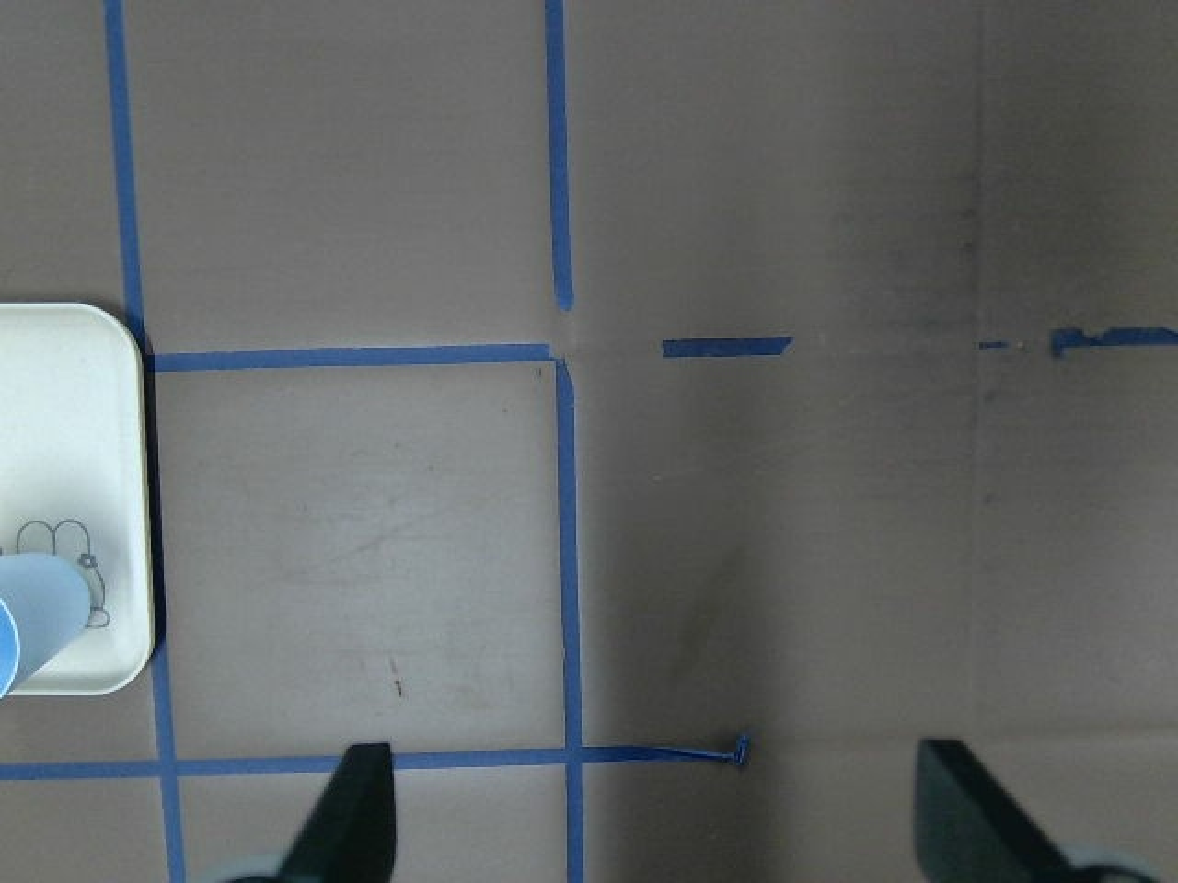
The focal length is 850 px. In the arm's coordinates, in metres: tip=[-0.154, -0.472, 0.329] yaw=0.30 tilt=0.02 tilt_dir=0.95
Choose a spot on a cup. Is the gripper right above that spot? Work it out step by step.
Cup: at (43, 589)
Going straight down, the gripper lands at: (606, 490)
Offset right in the image ≈ -0.299 m
Offset up in the image ≈ -0.044 m
Image right, in the arm's axes = (cos(yaw), sin(yaw)) = (cos(0.30), sin(0.30)) = (0.955, 0.296)
Image up, in the arm's axes = (-sin(yaw), cos(yaw)) = (-0.296, 0.955)
Move = offset right * image right + offset up * image up = -0.299 * (0.955, 0.296) + (-0.044) * (-0.296, 0.955) = (-0.273, -0.131) m
Target = tip + move = (-0.154, -0.472) + (-0.273, -0.131) = (-0.427, -0.603) m
Length of the move = sqrt((-0.273)^2 + (-0.131)^2) = 0.303 m
Lined up (within 0.02 m)? 0.303 >= 0.02, so no
